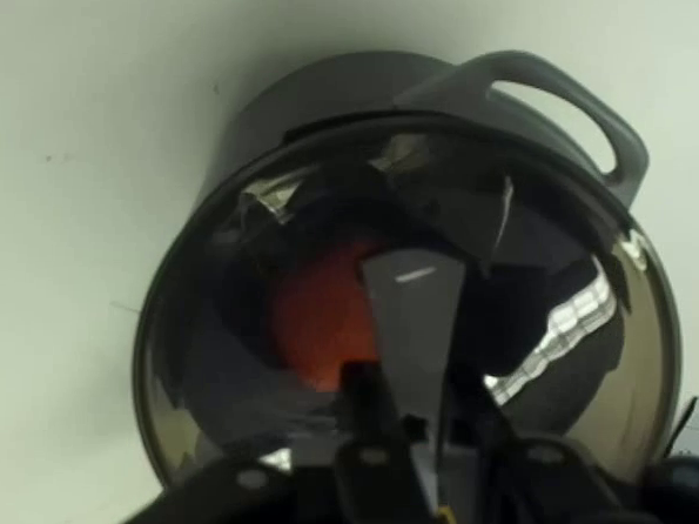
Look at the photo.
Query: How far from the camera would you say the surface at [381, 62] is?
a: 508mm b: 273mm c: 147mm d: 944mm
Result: b
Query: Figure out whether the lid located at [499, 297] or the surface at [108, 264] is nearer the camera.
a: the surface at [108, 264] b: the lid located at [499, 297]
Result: b
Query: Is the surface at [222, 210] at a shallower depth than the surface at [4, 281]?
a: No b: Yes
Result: b
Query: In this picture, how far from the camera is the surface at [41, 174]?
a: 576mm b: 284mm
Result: b
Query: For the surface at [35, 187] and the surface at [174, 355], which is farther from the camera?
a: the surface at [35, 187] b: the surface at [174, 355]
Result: a
